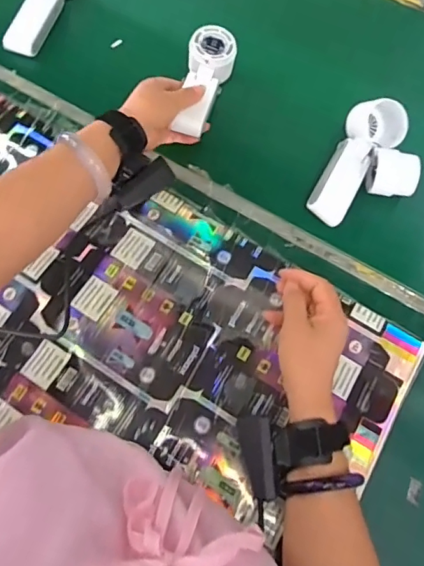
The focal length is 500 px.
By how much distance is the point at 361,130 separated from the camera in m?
0.578

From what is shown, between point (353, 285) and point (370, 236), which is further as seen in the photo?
point (370, 236)

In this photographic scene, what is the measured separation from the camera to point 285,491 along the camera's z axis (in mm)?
439

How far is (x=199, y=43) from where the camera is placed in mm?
589

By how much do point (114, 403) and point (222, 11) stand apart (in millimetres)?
820

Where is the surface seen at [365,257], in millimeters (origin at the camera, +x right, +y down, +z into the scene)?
(358, -61, 1154)

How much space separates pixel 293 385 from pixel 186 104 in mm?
328

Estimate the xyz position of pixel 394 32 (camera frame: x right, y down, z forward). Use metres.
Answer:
(0.372, -0.508, 0.947)

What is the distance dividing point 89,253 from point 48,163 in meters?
0.142

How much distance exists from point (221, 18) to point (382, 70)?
35.9cm

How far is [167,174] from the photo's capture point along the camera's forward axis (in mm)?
525

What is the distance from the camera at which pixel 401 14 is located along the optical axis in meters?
0.922

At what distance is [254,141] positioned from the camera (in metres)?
1.137

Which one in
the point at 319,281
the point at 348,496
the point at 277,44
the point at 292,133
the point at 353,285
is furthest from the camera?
the point at 292,133

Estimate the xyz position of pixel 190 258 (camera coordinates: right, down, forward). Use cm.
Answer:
(-2.3, -2.9, 54.9)

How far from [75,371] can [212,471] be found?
163 mm

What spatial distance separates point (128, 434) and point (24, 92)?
1.414 feet

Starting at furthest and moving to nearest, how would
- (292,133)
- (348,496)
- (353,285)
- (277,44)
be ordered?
(292,133), (277,44), (353,285), (348,496)

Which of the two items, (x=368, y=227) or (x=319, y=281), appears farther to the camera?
(x=368, y=227)

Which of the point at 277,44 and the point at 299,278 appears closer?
the point at 299,278

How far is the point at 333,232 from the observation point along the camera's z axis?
1165mm

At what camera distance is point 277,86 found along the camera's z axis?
1.063 meters

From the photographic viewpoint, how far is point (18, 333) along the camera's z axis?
20.70 inches
